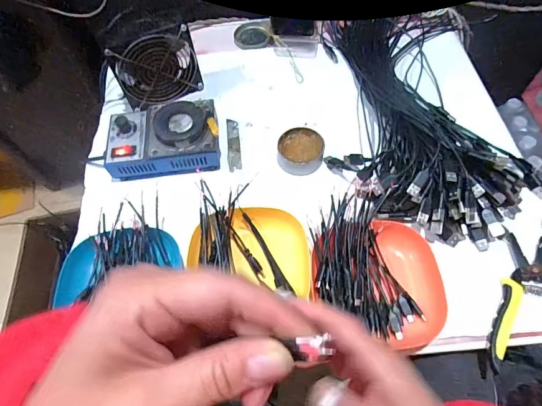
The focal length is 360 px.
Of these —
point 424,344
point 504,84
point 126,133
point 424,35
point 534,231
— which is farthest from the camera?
point 504,84

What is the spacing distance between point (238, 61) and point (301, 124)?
176 millimetres

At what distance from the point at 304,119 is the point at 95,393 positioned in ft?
1.545

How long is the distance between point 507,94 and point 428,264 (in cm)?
71.5

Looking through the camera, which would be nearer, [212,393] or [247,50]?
[212,393]

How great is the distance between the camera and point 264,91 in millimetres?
582

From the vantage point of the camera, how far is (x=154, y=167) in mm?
485

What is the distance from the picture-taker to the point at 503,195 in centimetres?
42.8

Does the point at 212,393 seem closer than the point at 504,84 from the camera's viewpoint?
Yes

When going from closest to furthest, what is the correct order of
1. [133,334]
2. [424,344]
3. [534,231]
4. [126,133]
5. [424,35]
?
[133,334]
[424,344]
[534,231]
[126,133]
[424,35]

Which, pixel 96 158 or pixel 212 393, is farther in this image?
pixel 96 158

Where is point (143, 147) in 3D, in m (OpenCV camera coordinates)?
(-0.170, -0.073, 0.484)

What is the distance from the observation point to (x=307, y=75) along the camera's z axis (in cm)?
58.8

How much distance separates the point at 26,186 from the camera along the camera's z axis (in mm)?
1099

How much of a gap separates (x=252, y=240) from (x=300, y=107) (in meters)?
0.234

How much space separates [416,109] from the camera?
19.38 inches

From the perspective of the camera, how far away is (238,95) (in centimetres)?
58.1

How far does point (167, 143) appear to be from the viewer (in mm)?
479

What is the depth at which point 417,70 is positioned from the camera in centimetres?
57.4

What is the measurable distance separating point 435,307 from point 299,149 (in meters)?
0.256

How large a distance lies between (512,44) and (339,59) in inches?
21.07

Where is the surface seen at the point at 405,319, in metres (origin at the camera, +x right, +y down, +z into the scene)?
(0.144, 0.126, 0.391)

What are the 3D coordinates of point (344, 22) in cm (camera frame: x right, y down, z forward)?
(12.4, -30.7, 61.8)
